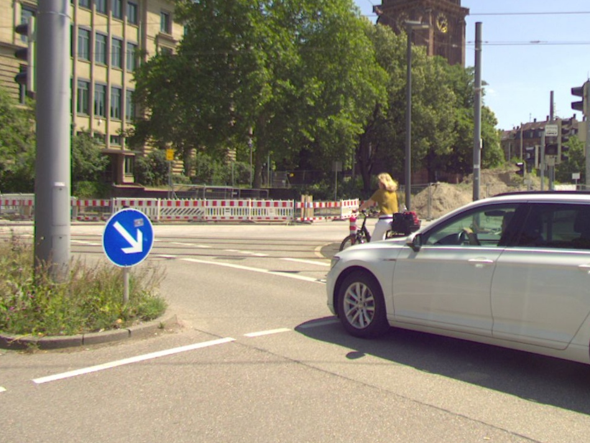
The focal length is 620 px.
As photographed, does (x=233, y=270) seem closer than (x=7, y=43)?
Yes

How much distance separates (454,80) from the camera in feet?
250

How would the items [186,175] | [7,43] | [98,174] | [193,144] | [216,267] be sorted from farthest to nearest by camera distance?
1. [186,175]
2. [7,43]
3. [193,144]
4. [98,174]
5. [216,267]

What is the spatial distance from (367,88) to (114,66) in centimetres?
2573

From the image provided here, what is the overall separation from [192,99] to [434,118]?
20546 mm

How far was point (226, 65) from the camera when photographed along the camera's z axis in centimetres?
4697

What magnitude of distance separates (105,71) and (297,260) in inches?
1891

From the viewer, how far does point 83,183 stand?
39924 mm

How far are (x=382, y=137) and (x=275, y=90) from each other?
47.3ft

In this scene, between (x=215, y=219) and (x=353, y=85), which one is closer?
(x=215, y=219)

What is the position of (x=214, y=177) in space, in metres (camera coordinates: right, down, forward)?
(-7.94, -4.48, 65.53)

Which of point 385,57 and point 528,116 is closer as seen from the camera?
point 528,116

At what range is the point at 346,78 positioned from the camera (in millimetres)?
45965

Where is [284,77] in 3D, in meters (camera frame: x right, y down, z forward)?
(-0.63, -9.45, 41.97)

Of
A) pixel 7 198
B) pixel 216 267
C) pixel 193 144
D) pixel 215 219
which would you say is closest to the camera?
pixel 216 267

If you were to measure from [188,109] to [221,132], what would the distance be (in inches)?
107

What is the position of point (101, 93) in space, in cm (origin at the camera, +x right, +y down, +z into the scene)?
(-1666, -1106, 5738)

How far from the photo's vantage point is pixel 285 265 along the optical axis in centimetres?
1298

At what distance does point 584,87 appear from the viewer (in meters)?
10.6

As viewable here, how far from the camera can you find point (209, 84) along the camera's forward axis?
4309 centimetres

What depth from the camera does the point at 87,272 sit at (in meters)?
7.26

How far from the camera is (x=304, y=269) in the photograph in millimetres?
12133

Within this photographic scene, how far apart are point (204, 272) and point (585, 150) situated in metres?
7.25
